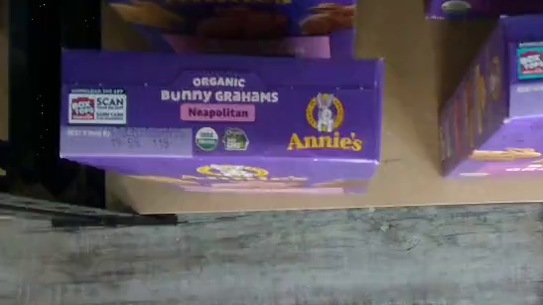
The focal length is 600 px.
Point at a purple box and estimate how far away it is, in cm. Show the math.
Location: (193, 122)
Edges: (61, 117), (381, 129)
Apparent span = sqrt((381 - 61)^2 + (129 - 117)^2) = 320 px
Real span: about 13.6 cm
Distance from the camera = focal length * real span / apparent span = 600 * 13.6 / 320 = 25.5 cm
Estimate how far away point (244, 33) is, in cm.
36.5
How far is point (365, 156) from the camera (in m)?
0.25
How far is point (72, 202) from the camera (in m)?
0.41
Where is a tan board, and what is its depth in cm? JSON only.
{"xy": [427, 53], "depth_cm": 45.3}
